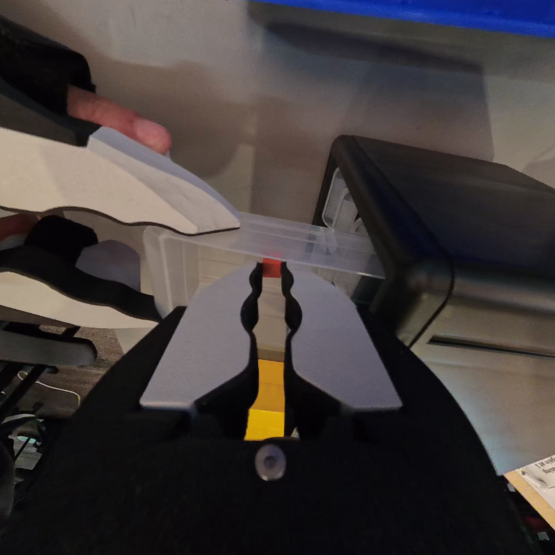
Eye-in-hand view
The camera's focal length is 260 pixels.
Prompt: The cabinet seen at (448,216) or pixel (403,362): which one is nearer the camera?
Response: pixel (403,362)

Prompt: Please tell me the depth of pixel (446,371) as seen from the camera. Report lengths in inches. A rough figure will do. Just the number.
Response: 4

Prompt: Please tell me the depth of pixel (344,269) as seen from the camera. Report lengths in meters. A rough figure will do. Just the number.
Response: 0.11

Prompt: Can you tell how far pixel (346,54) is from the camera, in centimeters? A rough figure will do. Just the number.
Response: 21

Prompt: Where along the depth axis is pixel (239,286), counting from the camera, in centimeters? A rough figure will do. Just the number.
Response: 10

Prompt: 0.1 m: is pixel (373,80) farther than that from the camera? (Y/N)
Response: Y

